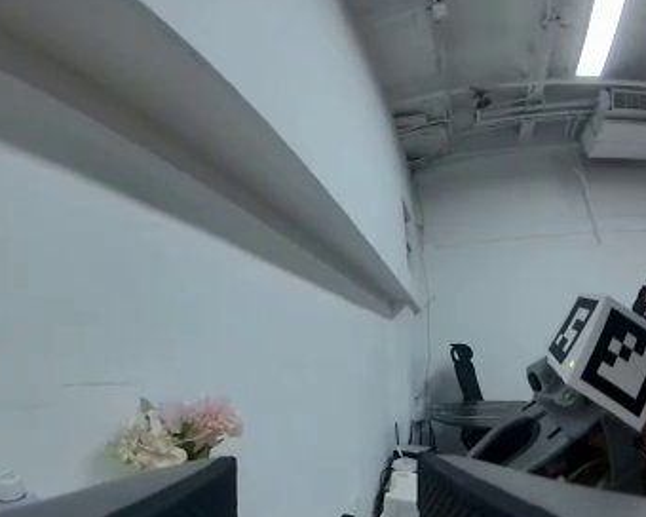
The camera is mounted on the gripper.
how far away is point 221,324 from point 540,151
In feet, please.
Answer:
11.7
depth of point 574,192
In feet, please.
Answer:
7.8
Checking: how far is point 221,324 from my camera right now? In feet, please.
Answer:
1.8
